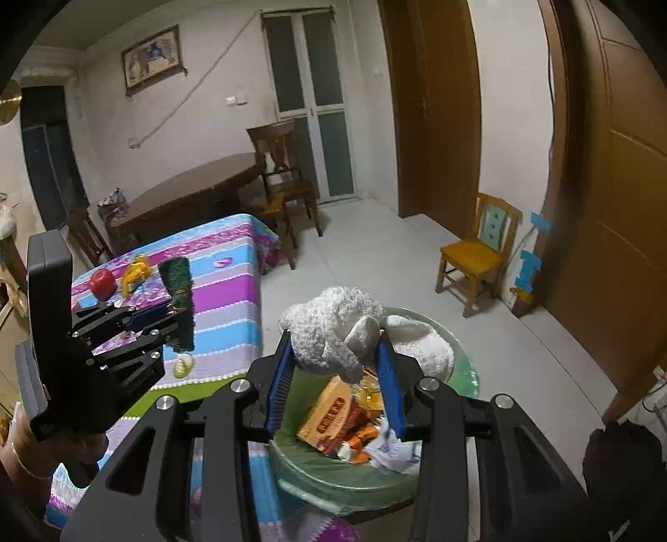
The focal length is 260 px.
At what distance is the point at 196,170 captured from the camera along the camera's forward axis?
1.68 m

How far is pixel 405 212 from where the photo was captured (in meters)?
2.03

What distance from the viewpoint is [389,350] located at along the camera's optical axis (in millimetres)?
103

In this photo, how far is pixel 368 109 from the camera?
192.6 cm

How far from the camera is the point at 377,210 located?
2237 millimetres

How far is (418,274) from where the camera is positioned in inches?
57.32

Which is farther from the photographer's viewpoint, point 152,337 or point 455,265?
point 455,265

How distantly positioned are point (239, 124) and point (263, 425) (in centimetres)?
235.6

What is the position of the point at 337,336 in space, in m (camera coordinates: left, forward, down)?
(-0.001, 0.113, 0.027)

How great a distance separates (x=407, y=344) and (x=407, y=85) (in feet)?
6.49

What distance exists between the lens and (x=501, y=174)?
3.089 ft

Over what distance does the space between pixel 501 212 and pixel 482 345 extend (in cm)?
62.3

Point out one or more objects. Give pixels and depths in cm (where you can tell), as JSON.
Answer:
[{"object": "dark wooden table", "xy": [188, 188], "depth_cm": 116.9}, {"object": "green-lined trash bin", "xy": [375, 480]}, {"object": "white fluffy cloth", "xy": [334, 325], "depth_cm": 11.5}]

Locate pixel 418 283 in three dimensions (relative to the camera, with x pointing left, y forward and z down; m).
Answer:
(-0.463, 1.389, 0.041)

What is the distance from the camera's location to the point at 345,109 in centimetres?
200.0

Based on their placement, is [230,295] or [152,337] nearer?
[152,337]

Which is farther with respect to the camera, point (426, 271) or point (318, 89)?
point (318, 89)

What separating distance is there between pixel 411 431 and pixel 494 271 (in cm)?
122.3
